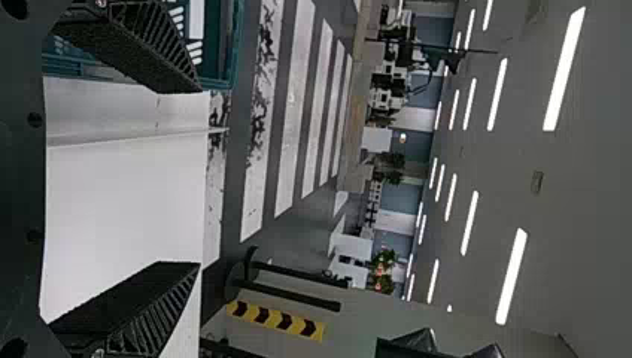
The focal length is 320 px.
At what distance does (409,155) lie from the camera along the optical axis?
14.764 metres

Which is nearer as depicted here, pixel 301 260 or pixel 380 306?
pixel 380 306

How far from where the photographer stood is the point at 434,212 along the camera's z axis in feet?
34.098

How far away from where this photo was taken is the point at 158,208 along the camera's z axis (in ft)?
1.721

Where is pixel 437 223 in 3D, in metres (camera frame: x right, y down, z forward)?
(3.545, 1.333, 9.435)

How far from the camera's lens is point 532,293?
3.268 m

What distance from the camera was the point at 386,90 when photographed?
8.765m

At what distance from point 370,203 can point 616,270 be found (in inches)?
525.44

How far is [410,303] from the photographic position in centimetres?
294.0

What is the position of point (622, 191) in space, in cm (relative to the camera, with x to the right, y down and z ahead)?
(218.6, 10.2, 228.9)

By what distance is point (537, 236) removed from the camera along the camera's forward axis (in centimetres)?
339.2

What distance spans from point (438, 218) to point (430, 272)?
5.099ft

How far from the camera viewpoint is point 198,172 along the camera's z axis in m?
0.618

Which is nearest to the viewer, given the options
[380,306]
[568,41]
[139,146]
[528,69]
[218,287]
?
[139,146]

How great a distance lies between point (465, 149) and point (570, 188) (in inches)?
190.06

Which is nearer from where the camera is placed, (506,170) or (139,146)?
(139,146)

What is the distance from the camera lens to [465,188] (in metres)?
6.921

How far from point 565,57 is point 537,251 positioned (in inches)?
82.49

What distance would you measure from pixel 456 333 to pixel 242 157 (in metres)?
2.195

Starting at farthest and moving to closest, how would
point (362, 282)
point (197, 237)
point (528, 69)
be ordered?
point (362, 282)
point (528, 69)
point (197, 237)

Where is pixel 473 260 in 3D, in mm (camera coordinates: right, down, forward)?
(2662, 1406, 5452)

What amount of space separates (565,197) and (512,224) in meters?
1.215

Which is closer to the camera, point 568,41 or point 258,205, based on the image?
point 258,205
